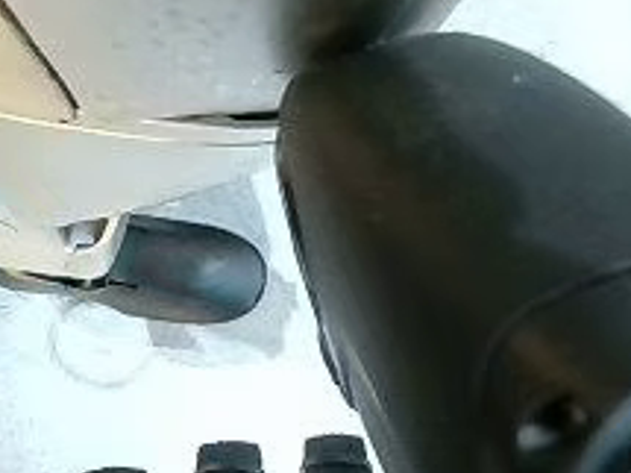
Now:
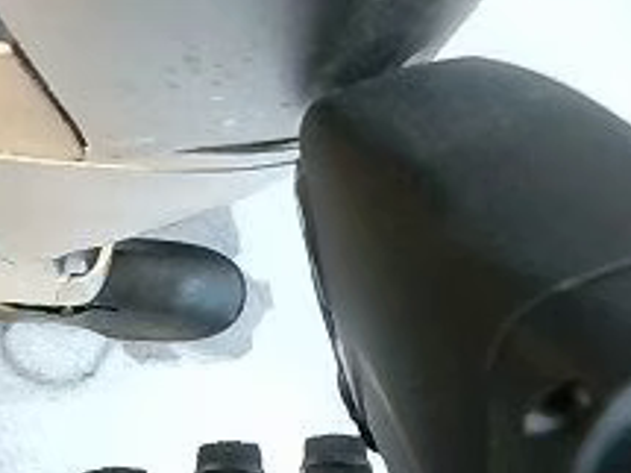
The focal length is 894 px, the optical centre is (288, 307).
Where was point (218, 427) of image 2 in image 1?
[233, 420]
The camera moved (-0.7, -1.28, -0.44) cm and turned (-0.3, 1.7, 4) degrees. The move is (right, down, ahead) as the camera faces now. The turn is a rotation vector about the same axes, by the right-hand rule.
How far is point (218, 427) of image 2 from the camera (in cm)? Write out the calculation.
Match in image 1: (233, 420)
Lens distortion: small
Corrected for the turn = (233, 420) rotated by (0.3, -1.7, -4) degrees = (214, 420)
Shift in y = 420 − 427 = -7 px, too small to triangulate
Estimated depth ≈ 74.2 cm
